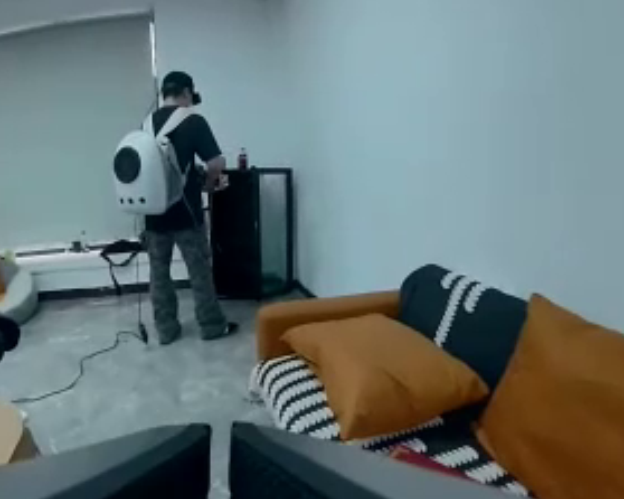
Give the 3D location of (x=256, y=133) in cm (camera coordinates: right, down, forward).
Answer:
(-44.6, -98.8, 276.6)

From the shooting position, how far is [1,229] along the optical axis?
2.250 m

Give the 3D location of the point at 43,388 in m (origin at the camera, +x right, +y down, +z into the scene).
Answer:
(-1.326, 0.718, 1.289)

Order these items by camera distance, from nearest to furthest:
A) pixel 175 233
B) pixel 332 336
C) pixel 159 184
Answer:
pixel 332 336, pixel 159 184, pixel 175 233

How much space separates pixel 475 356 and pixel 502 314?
147 mm

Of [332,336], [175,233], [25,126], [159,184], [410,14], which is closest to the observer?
[332,336]

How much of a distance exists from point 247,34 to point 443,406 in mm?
2962

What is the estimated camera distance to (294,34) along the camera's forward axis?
2.335 m

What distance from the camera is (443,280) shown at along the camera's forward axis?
3.894ft

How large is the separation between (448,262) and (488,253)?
7.40 inches

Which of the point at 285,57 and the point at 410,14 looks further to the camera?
the point at 285,57

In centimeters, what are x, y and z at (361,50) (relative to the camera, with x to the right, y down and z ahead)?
(27.8, -98.7, 159.9)

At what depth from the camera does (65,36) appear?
7.058 ft

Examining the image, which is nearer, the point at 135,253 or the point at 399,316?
the point at 399,316

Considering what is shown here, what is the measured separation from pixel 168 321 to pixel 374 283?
1.201m

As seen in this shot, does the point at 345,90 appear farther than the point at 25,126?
No

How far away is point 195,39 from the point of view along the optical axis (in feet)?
8.062

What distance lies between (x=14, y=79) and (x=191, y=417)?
3.131 metres

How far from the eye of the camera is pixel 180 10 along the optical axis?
7.730ft

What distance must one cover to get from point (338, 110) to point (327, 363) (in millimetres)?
1505

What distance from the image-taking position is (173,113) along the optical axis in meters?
1.623

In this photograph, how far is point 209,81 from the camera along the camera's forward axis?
2.564 metres

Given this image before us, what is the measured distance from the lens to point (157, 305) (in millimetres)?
1838
